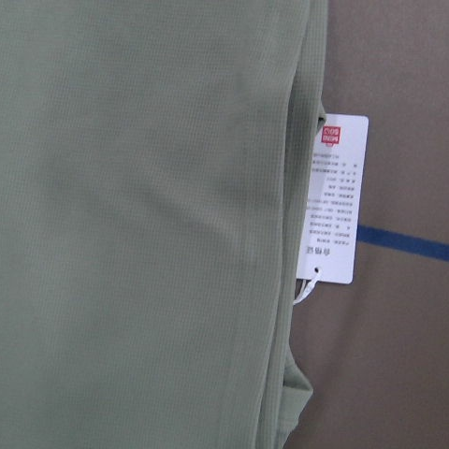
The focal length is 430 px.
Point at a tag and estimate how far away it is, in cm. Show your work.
Pixel: (326, 250)
Edges: (324, 280), (342, 115)
Apparent size = √((342 − 324)² + (280 − 115)²) = 166 px
Physical size ≈ 9.9 cm
Distance = focal length × physical size ÷ apparent size = 430 × 9.9 ÷ 166 = 25.6 cm
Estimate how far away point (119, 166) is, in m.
0.266
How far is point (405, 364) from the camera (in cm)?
25.2
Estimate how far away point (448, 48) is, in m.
0.253
